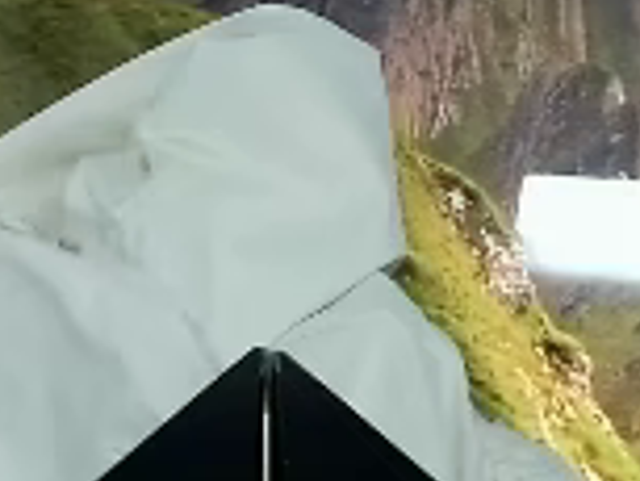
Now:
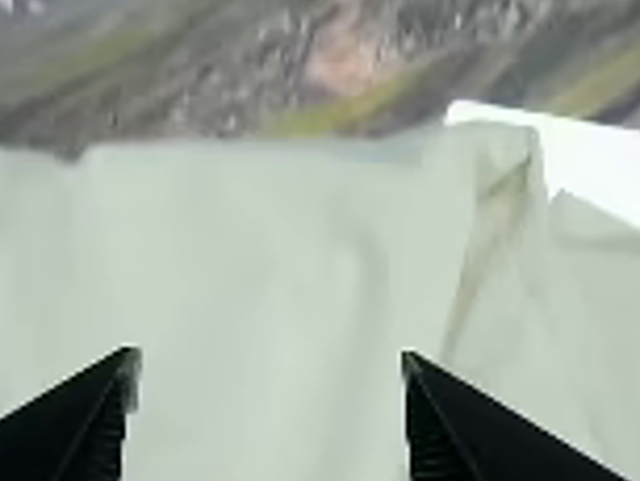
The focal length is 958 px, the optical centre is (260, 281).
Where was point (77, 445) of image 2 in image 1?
on the gripper
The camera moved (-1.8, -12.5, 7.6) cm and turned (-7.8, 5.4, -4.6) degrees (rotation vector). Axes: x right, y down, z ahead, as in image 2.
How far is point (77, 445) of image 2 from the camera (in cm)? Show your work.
Same point in image 1: it moves with the camera, so can't triangulate
Estimated depth ≈ 9.0 cm
